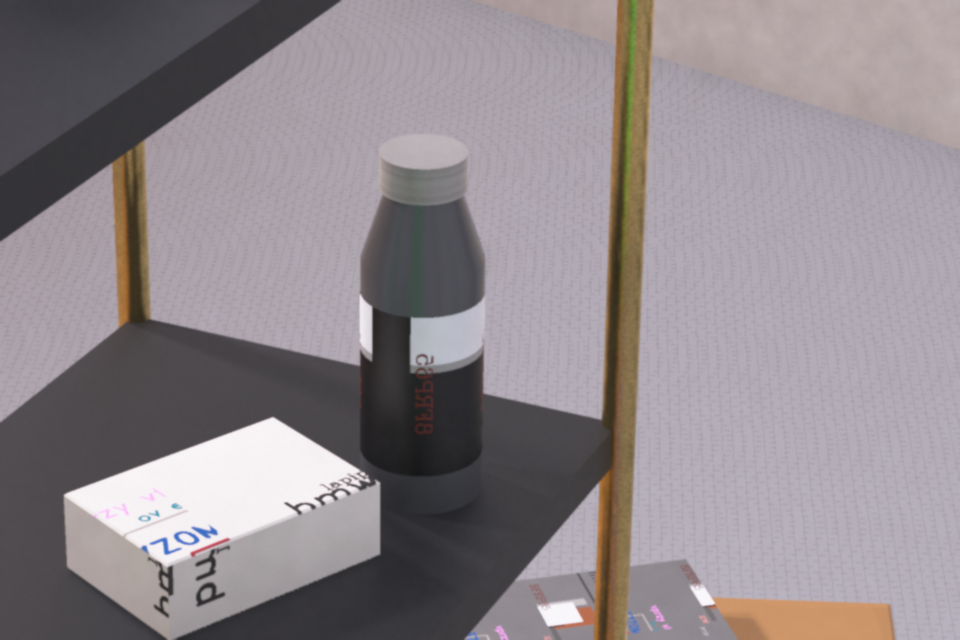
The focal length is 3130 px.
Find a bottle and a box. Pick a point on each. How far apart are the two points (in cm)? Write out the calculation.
Bottle: at (422, 330), depth: about 105.1 cm
Box: at (222, 527), depth: about 101.4 cm
Difference across the image: about 9.0 cm
Depth difference = 105.1 - 101.4 = 3.7 cm
Total distance = sqrt(difference across the image^2 + depth difference^2) = sqrt(9.0^2 + 3.7^2) = 9.7 cm
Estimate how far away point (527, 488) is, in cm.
110.0
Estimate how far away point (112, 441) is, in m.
1.13
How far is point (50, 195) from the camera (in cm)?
72.7
